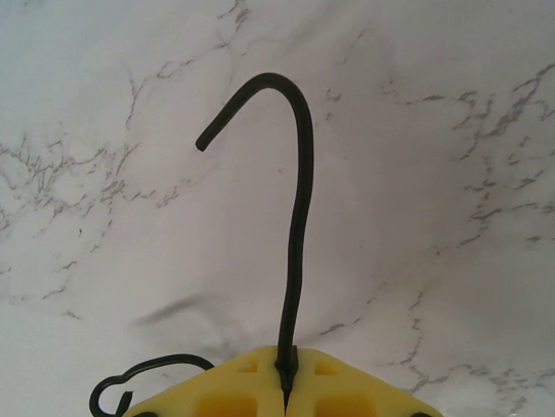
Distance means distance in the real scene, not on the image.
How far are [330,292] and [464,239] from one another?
0.132 feet

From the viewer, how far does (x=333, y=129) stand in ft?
0.380

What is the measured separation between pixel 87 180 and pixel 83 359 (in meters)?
0.075

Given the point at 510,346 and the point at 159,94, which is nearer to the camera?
the point at 510,346

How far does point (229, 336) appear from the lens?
5.34 inches

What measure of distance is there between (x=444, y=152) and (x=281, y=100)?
49 mm

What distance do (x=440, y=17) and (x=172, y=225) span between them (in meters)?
0.104

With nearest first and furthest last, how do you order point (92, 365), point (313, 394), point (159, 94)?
point (313, 394)
point (159, 94)
point (92, 365)

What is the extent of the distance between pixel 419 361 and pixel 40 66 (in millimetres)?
180

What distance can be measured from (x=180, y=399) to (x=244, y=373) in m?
0.013

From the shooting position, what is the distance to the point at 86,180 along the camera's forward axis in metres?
0.160

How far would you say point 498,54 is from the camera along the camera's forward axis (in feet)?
0.318

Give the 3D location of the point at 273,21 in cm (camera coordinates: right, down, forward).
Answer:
(-0.1, -5.6, 12.2)

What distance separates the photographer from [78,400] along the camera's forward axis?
0.172 metres

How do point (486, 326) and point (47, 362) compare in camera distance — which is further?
point (47, 362)

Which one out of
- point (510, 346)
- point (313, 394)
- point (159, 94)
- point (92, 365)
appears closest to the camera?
point (313, 394)

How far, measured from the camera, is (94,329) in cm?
16.4

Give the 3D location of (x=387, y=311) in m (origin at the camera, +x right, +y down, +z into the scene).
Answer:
(0.031, 0.029, 0.112)

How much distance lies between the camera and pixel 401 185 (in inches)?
4.27

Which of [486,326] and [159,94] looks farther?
[159,94]

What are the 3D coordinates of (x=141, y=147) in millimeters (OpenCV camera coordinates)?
(-49, -22, 147)

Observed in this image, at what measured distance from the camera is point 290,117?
0.121m

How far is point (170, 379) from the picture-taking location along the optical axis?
0.148m
